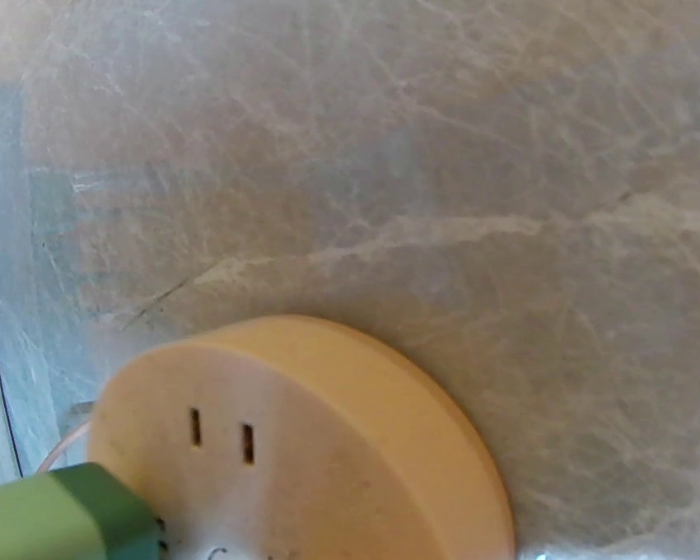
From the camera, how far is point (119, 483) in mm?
98

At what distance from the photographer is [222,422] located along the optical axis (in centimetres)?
9.1

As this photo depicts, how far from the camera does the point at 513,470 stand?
0.310 feet

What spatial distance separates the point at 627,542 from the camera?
8.1 centimetres

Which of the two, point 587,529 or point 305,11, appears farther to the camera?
point 305,11

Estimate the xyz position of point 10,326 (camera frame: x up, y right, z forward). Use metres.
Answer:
(-0.021, -0.163, 0.230)

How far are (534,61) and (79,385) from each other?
0.187 m

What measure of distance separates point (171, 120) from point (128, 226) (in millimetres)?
37

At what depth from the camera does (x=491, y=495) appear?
0.284 feet

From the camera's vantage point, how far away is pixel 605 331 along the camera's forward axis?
0.083 m

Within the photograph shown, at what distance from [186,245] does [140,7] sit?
76 mm

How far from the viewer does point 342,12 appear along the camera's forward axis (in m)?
0.104

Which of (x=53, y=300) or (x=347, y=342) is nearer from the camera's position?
(x=347, y=342)

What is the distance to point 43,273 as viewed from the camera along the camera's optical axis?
197 mm

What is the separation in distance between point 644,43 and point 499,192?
0.037 metres

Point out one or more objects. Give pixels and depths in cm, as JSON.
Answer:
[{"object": "round cream socket disc", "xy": [316, 440], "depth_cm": 8.1}]

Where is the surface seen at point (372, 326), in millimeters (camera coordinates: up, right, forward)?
(-9, 5, 109)

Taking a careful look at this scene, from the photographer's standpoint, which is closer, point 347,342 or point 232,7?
point 347,342
